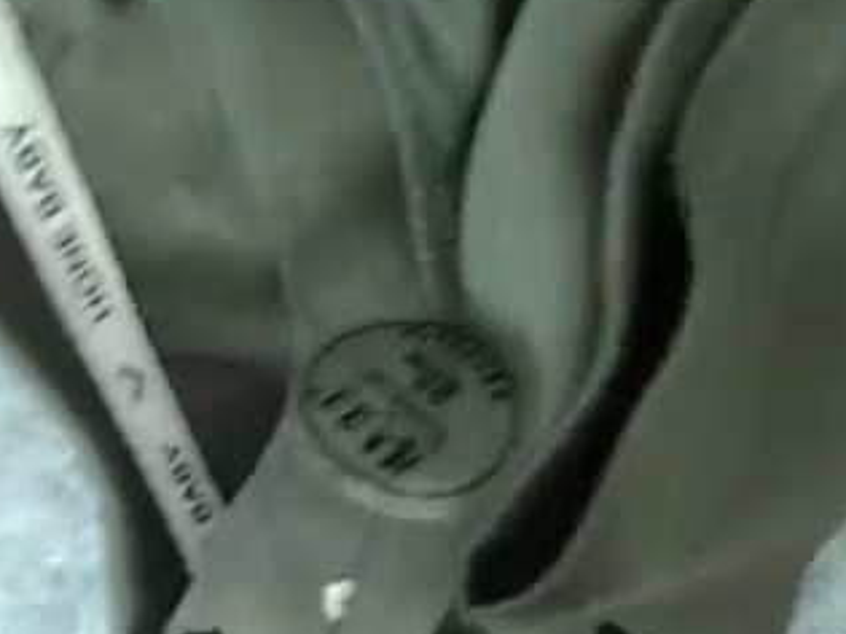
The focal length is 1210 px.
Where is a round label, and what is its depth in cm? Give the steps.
Location: (409, 409)
Edges: (339, 472), (485, 345)
Span in pixels = √((485 - 339)² + (472 - 345)²) = 194 px
True span ≈ 2.4 cm
Distance from the camera = focal length · true span / span in pixels = 1210 · 2.4 / 194 = 15.0 cm
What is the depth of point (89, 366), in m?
0.160
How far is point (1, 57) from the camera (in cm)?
14.1
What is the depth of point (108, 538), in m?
0.178
